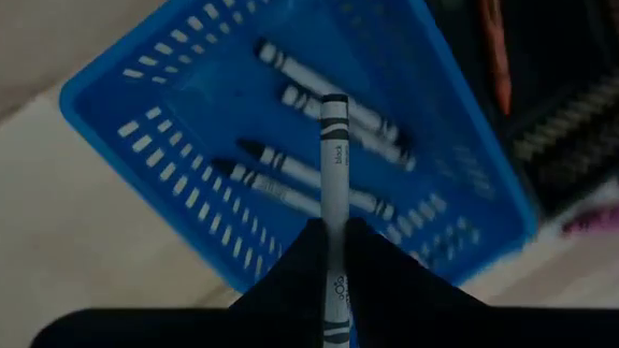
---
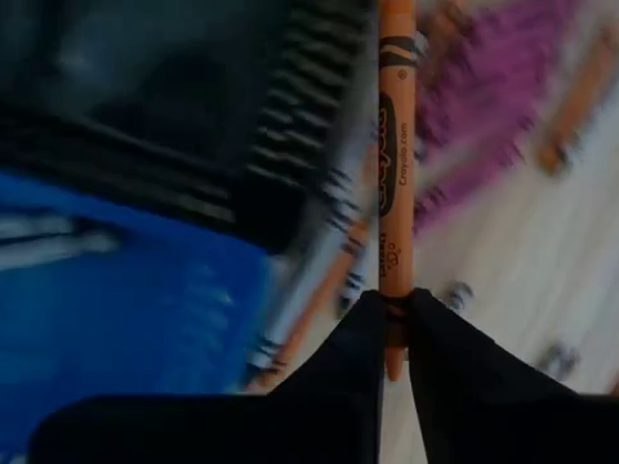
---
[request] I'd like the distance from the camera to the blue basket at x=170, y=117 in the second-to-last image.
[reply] 15.6 centimeters.
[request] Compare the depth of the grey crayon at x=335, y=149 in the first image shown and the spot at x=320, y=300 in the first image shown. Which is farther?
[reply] The grey crayon at x=335, y=149 in the first image shown.
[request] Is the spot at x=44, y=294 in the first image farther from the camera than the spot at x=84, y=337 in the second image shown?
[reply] Yes.
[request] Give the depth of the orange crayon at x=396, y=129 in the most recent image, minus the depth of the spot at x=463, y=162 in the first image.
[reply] -5.6 centimeters.
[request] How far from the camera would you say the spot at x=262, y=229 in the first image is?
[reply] 17.8 centimeters.
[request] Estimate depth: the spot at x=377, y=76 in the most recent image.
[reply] 17.1 centimeters.
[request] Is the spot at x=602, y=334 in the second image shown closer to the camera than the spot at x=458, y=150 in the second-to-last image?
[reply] No.
